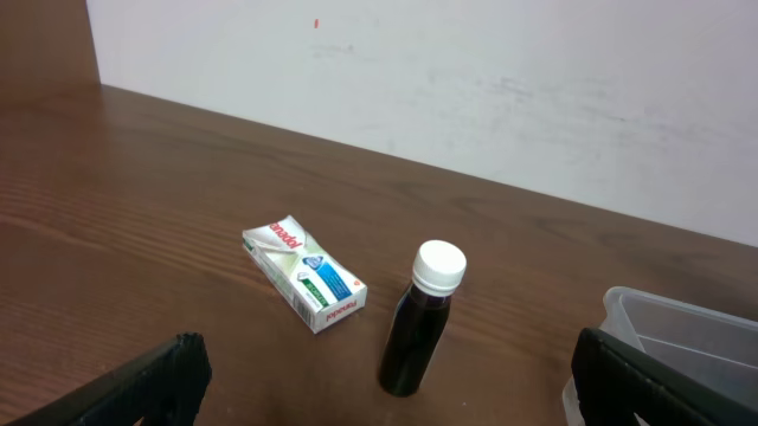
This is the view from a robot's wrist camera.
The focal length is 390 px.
Test: the white cap width greater than 53 mm?
Answer: no
